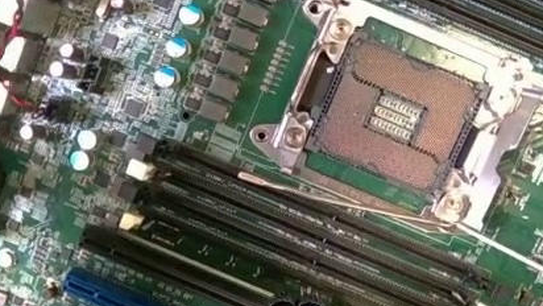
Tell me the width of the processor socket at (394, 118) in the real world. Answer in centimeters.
5.8 cm
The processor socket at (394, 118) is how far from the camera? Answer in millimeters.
212 mm
